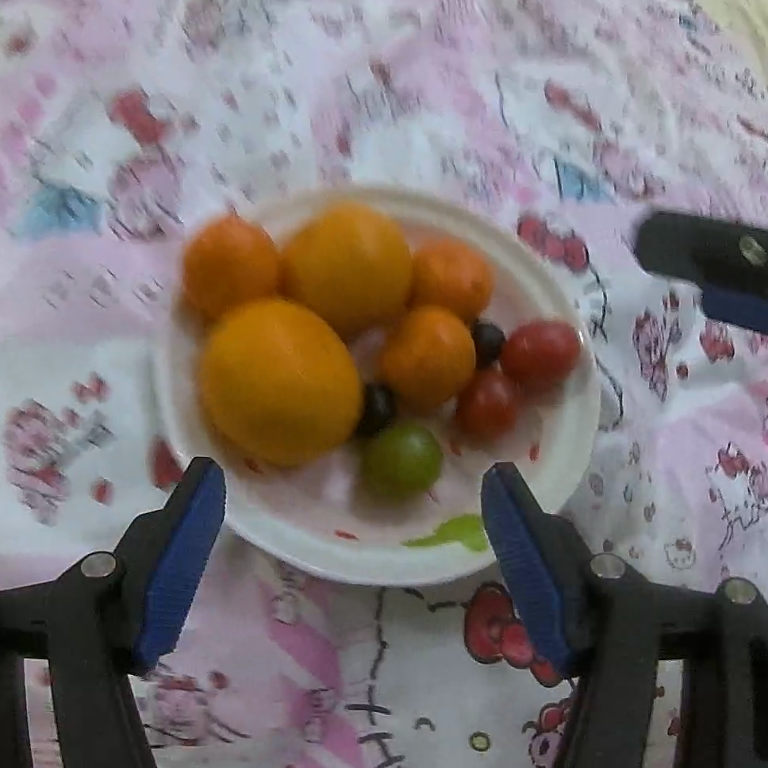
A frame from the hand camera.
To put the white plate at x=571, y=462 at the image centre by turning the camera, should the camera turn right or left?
Right.
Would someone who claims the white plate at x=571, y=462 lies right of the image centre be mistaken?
No.
